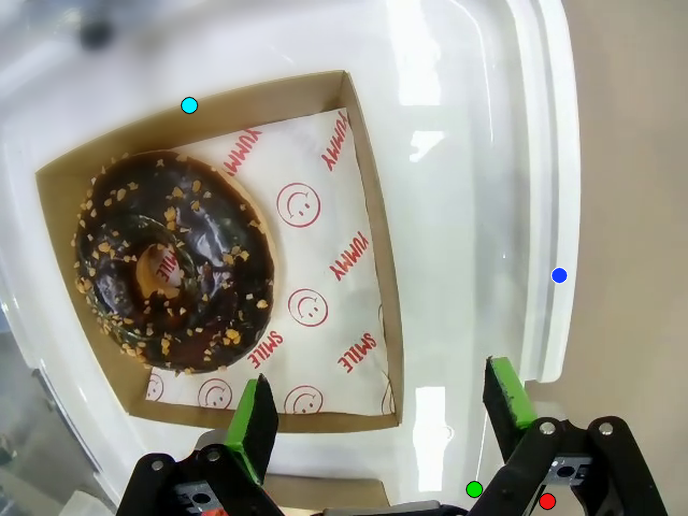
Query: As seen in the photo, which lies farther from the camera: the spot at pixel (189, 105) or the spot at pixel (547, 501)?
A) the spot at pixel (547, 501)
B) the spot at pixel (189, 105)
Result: A
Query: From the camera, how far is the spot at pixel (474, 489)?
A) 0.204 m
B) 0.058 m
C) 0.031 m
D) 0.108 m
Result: A
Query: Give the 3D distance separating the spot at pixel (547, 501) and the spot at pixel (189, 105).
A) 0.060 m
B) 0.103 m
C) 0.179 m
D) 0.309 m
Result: D
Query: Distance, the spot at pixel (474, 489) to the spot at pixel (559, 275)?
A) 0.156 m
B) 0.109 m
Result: A
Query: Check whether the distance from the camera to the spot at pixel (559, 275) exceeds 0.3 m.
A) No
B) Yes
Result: A
